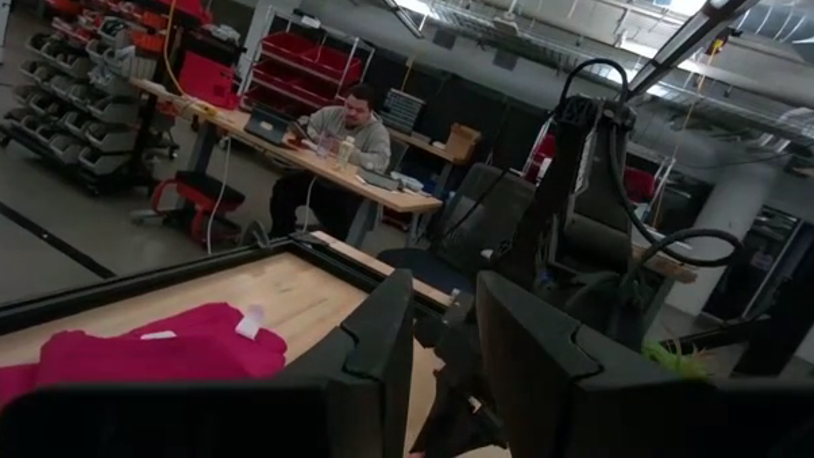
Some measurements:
1. Which way, up or down in its own camera frame, should the end effector shift to point directly at the red cloth at 209,354?
down
2. what's the side-to-side gap from the fingers to the red cloth at 209,354
left: 0.171 meters
3. The red cloth at 209,354 — how far ahead of the fingertips along the approach axis?
around 0.199 meters
